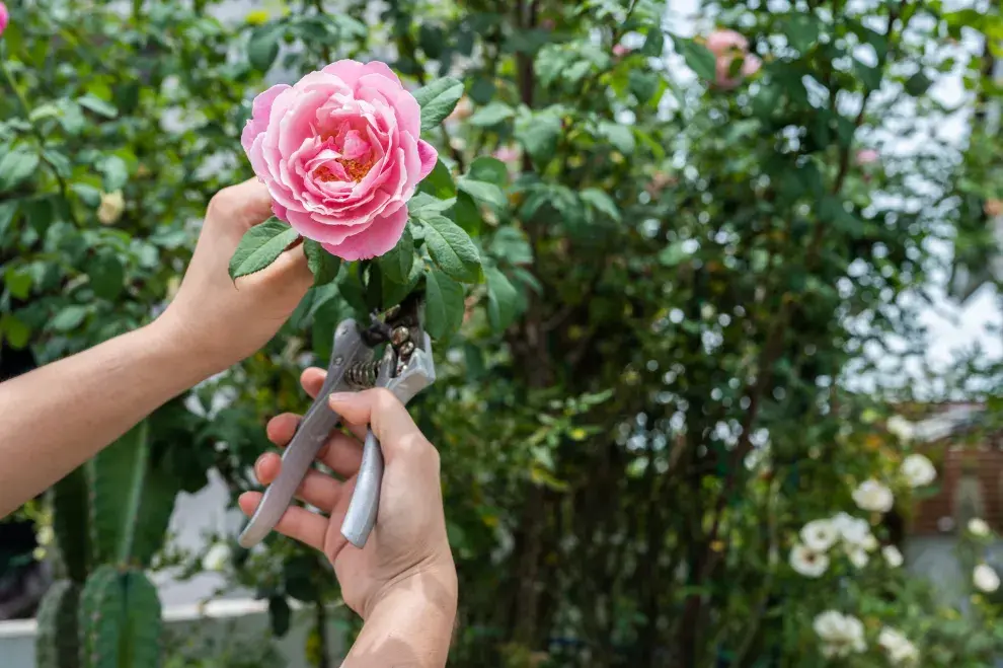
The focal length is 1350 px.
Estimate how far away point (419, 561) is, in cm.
74.6
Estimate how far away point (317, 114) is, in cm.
66.6
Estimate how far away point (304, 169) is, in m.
0.654
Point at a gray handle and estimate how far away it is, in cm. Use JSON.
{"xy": [306, 440], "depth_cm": 79.6}
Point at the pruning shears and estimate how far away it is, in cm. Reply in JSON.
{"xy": [321, 420], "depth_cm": 79.5}
